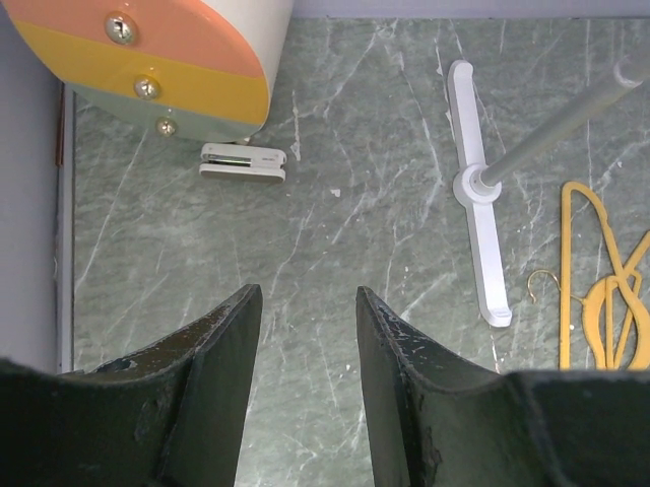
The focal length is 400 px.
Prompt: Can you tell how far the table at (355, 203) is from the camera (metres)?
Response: Close to 0.53 metres.

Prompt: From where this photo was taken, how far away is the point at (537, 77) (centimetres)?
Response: That's 61 centimetres.

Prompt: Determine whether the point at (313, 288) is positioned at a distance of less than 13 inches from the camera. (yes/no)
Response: no

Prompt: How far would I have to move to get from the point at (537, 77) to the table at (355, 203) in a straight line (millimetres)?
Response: Approximately 362 millimetres.

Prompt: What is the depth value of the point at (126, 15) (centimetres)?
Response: It's 30 centimetres away.

